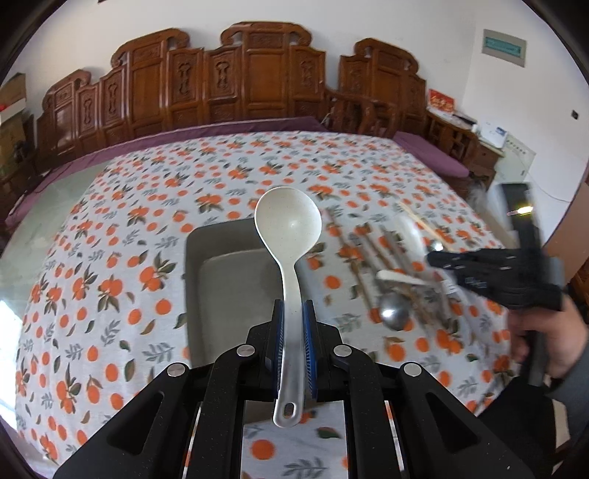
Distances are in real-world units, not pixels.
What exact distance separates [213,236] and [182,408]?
22.4 centimetres

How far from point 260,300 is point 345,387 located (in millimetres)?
188

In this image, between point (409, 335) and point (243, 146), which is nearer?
point (409, 335)

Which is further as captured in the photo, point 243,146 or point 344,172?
point 243,146

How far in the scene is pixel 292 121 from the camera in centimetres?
110.0

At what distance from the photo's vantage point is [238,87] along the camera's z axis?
1001 millimetres

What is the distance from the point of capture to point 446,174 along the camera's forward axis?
93.3cm

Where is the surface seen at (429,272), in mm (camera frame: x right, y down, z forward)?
(204, 33, 297)

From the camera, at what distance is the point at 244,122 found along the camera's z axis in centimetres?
106.6

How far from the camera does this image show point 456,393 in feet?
0.563

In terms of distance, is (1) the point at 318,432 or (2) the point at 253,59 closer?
(1) the point at 318,432

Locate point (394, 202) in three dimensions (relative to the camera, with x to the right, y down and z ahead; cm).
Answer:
(20.2, -9.7, 41.9)

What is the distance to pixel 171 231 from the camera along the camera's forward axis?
0.313 metres

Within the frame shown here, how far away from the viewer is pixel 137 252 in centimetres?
27.9

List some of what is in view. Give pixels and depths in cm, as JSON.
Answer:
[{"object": "grey tray", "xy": [195, 258], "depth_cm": 24.7}, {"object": "white ladle", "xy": [289, 225], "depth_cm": 18.8}]

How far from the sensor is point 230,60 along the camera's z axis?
0.896 metres

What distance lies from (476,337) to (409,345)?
0.120 meters

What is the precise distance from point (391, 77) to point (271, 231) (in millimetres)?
1610
